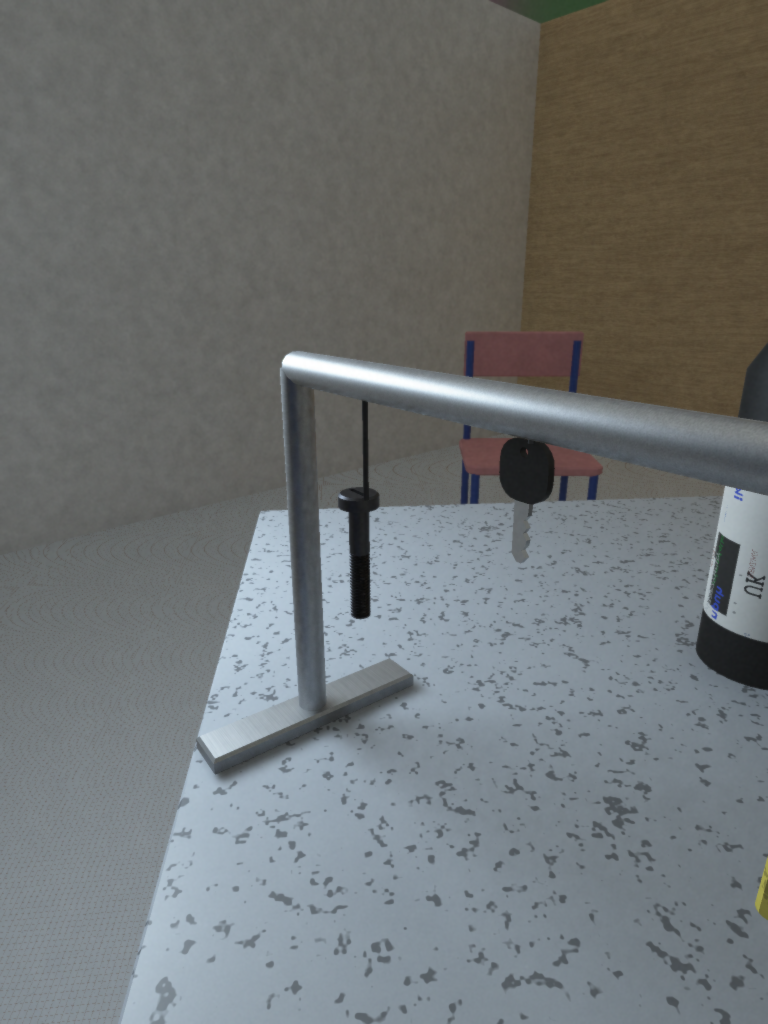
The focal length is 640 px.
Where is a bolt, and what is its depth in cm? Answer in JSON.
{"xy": [359, 546], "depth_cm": 35.5}
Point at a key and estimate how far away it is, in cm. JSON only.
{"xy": [525, 485], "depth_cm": 24.8}
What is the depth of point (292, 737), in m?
0.429
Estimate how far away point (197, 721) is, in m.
1.562
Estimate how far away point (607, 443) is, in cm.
20.4
